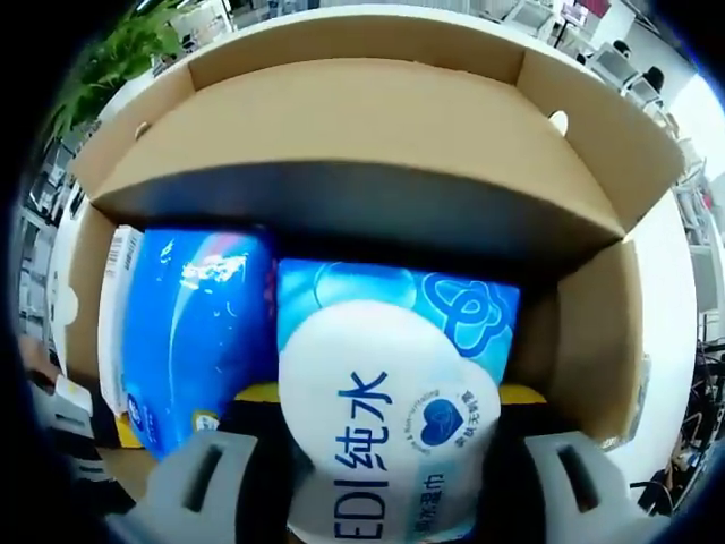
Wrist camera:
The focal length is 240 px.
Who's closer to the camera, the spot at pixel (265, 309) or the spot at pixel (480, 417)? The spot at pixel (480, 417)
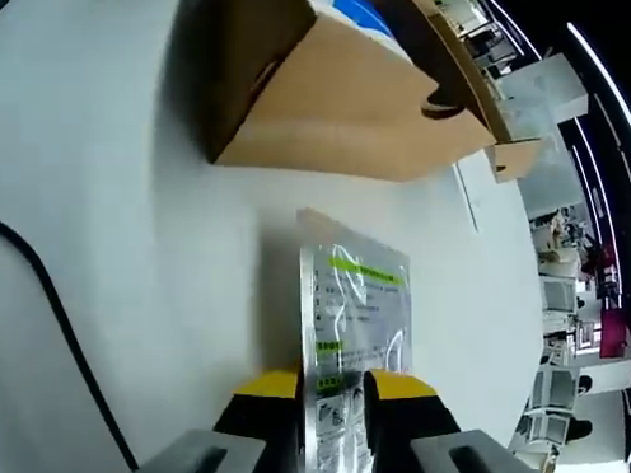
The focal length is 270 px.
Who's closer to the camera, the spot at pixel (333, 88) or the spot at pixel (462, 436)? The spot at pixel (462, 436)
